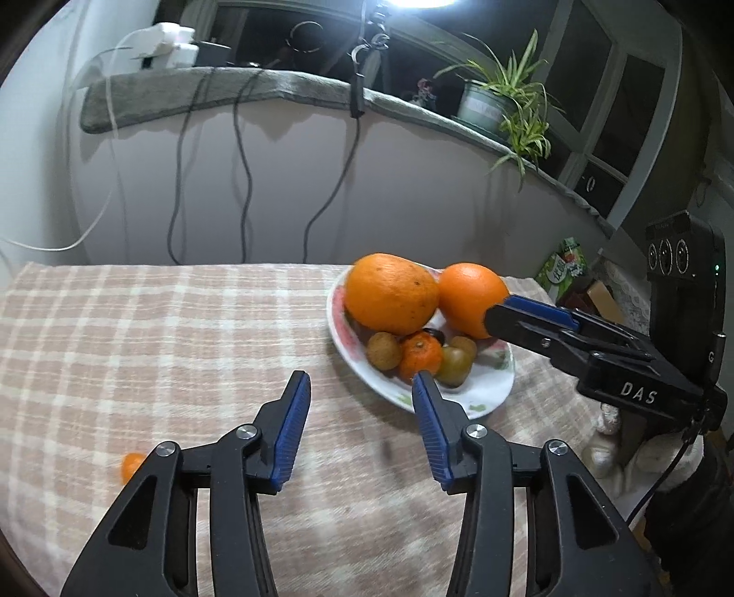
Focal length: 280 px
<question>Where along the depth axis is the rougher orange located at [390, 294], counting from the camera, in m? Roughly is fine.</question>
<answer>0.19 metres</answer>
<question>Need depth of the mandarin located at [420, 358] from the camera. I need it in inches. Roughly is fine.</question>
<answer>8 inches</answer>
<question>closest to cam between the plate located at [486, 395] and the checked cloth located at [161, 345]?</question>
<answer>the checked cloth</answer>
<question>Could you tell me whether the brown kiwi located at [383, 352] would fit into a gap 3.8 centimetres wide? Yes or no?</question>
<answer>yes</answer>
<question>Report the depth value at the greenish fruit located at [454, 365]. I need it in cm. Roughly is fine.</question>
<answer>21 centimetres</answer>
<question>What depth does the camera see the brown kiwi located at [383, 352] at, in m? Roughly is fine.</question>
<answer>0.19 metres</answer>
